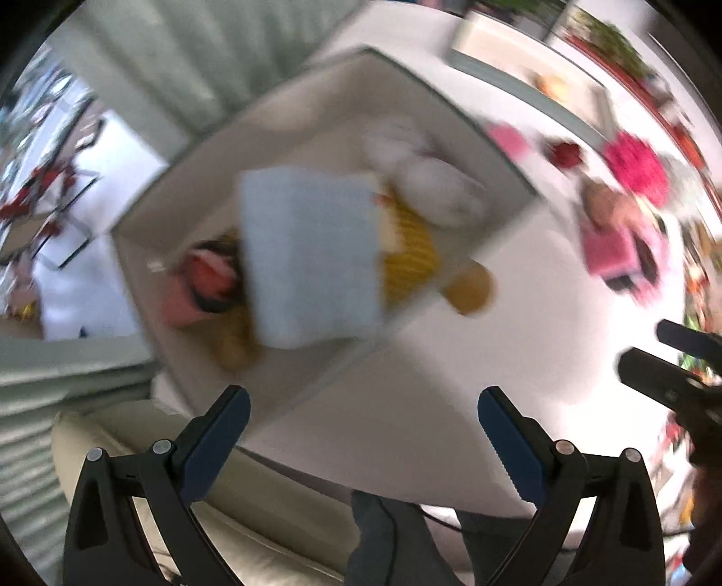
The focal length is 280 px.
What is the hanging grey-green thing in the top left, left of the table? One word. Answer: Curtain
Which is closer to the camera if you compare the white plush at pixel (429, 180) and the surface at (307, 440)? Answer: the white plush at pixel (429, 180)
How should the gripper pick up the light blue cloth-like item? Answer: Pinch it gently near the middle and lift straight up so it doesn't drag its neighbours along.
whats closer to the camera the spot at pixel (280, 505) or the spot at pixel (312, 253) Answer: the spot at pixel (312, 253)
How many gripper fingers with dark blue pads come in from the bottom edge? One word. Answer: Two
